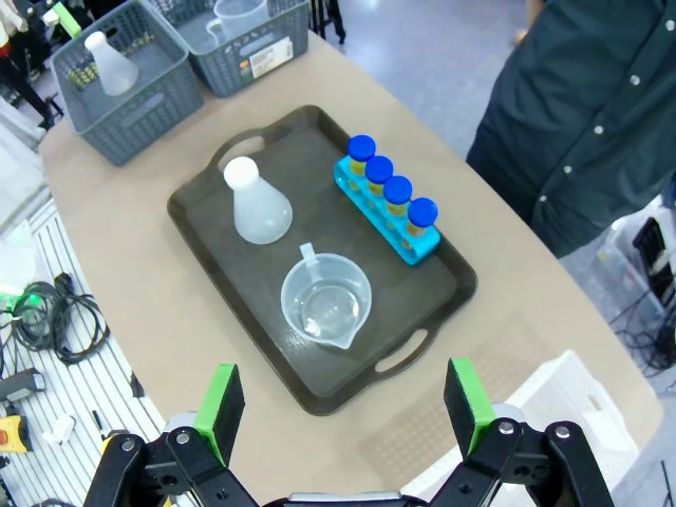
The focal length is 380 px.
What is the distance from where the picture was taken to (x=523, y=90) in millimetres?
510

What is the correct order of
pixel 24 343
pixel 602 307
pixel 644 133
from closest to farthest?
pixel 644 133, pixel 24 343, pixel 602 307

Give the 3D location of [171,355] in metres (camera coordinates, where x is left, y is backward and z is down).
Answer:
(0.238, -0.499, 0.135)

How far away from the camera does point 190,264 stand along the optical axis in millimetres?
538

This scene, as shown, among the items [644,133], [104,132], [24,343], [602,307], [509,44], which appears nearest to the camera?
[644,133]

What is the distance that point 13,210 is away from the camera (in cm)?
148.2

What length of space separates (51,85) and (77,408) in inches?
91.35

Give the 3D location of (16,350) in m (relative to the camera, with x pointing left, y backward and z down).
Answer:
(0.723, -0.620, 0.200)

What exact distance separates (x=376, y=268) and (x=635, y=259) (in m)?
1.522

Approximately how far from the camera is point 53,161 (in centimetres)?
60.9

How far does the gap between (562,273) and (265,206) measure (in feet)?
1.463

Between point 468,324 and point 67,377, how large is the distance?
756mm

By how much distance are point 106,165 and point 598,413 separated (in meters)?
0.891

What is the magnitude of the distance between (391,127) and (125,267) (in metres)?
0.484

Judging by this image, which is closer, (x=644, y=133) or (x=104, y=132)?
(x=644, y=133)

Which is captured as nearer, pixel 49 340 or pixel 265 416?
pixel 265 416

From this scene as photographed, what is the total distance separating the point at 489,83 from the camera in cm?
178.5

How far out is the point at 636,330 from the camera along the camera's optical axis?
132.6 cm

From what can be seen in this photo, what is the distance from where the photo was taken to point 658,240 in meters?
1.252

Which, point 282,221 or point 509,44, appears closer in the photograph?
point 282,221

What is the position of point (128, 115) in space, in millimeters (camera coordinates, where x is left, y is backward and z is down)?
(334, -513, -230)

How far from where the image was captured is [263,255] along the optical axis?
1.755 feet

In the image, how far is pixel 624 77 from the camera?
1.149ft
